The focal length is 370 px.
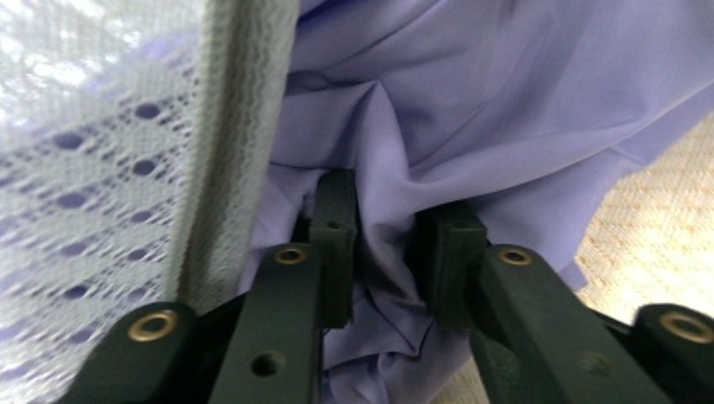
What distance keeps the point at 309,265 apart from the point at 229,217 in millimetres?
30

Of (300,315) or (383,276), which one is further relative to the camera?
(383,276)

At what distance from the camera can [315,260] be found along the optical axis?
0.235ft

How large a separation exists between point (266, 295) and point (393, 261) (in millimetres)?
37

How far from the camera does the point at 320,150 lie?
0.102m

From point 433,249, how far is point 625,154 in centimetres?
6.6

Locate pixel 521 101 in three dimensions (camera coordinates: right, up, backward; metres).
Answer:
(0.046, 0.028, -0.100)

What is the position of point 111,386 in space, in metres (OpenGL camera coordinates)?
(-0.032, -0.024, -0.048)

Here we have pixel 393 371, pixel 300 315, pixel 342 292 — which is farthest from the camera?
pixel 393 371

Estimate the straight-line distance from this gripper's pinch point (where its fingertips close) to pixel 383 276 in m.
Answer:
0.025

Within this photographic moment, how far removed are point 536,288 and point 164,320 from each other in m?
0.063

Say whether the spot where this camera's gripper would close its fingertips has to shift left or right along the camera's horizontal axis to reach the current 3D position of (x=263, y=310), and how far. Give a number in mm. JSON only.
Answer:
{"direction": "left", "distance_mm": 25}

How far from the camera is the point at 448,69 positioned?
104mm

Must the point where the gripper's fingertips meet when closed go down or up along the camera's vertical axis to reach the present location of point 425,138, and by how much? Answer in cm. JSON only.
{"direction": "up", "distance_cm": 2.4}

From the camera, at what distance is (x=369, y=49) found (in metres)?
0.097

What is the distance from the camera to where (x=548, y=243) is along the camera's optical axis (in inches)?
3.86

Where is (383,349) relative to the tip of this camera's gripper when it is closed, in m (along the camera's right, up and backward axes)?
(-0.003, -0.033, 0.016)

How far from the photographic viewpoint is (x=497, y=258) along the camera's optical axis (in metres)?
0.070

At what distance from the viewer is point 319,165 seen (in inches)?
4.12

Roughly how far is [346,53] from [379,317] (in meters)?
0.072

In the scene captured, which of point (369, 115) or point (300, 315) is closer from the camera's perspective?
point (300, 315)

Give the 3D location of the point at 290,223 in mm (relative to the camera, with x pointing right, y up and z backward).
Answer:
(-18, -6, -101)

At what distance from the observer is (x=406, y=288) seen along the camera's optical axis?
9.2cm

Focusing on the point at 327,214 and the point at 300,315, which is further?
the point at 327,214

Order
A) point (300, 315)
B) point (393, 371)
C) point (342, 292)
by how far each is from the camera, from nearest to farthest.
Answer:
point (300, 315) → point (342, 292) → point (393, 371)

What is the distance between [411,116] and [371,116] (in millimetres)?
12

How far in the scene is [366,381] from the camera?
0.101 m
